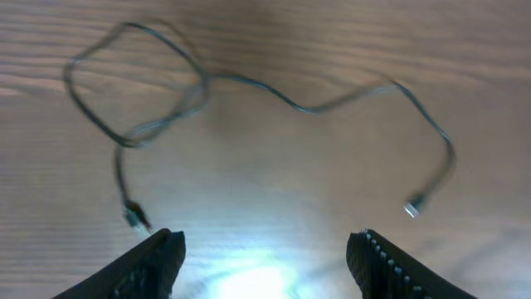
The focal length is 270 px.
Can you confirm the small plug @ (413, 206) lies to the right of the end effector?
Yes

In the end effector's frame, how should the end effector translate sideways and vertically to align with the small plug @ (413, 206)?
It's 166 millimeters to the right and 119 millimeters down in the gripper's frame.

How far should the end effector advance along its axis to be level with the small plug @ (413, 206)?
Around 175 millimeters to go.

